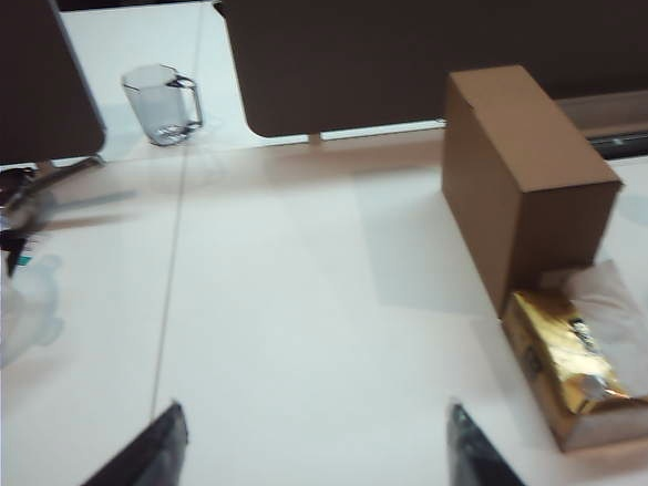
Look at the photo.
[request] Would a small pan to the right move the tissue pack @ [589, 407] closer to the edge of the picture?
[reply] no
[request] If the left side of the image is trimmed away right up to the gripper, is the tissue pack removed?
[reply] no
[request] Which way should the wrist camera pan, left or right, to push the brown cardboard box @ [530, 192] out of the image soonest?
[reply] left
